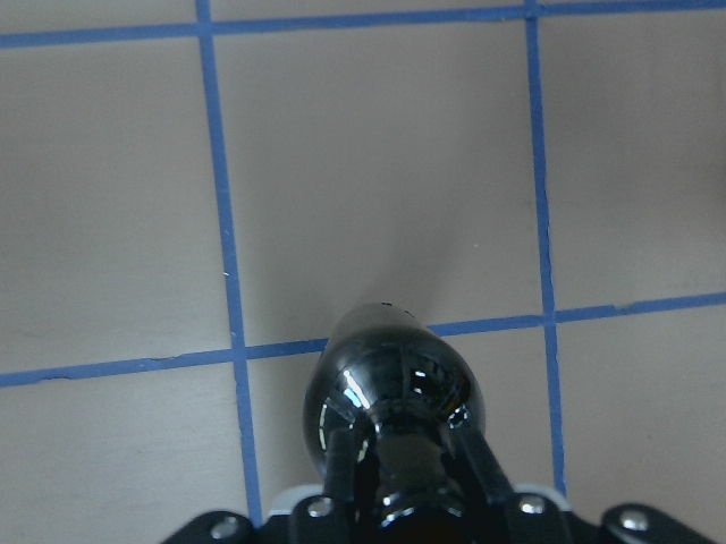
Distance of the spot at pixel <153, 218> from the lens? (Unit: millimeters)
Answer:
That's 384 mm.
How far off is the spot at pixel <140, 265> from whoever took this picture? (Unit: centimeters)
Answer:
Looks like 38.4 cm.
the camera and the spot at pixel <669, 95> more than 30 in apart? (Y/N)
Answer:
N.
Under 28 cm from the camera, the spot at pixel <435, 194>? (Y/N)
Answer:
N.
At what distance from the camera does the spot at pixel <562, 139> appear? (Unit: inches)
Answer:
About 16.2 in from the camera.
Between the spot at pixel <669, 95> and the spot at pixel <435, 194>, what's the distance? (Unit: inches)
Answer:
approx 8.1 in
